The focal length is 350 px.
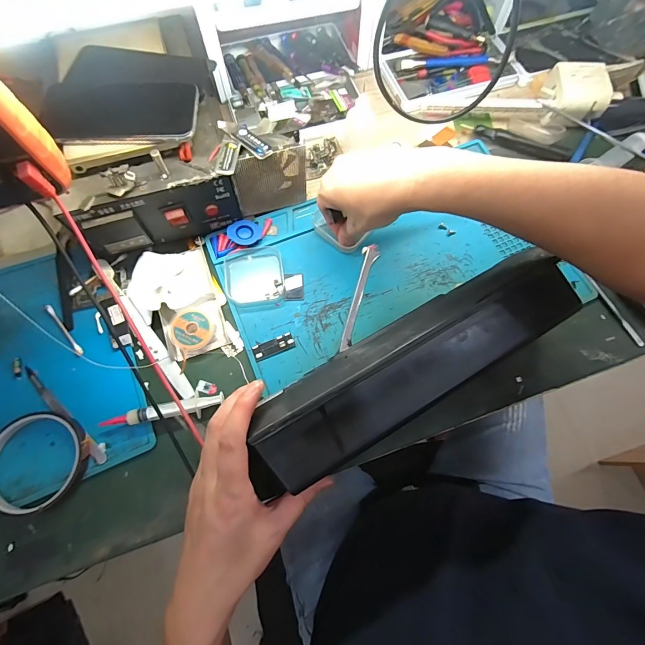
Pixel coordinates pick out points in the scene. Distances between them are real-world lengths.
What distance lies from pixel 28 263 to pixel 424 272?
0.447 metres

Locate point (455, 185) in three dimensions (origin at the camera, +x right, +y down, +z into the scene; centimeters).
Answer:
(10.1, -10.4, 26.3)

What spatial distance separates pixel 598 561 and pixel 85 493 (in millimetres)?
404

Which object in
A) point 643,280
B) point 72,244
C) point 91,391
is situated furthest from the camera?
point 72,244

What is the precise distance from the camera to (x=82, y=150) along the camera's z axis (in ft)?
1.042

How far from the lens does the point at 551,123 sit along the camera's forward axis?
45.9 cm

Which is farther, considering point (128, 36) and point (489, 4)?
point (489, 4)

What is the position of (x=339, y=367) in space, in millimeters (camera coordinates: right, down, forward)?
(14, 37, 287)

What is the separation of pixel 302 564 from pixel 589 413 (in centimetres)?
96.4

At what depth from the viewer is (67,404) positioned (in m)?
0.338

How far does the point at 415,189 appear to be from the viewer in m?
0.274

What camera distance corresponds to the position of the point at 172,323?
1.173 feet

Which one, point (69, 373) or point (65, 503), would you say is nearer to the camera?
point (65, 503)

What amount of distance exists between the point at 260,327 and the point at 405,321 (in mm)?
153

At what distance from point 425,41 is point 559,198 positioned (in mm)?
405

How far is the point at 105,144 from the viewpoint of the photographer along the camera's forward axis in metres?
0.323

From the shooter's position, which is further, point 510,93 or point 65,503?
point 510,93

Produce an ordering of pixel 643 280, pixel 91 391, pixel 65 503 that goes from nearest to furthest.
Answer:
pixel 643 280, pixel 65 503, pixel 91 391

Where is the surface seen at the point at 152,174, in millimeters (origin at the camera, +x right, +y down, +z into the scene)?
(-165, -143, 334)

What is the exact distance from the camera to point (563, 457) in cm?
105.8

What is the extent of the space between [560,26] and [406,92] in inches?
10.77

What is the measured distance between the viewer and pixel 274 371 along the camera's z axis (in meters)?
0.353

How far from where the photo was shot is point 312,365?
355mm
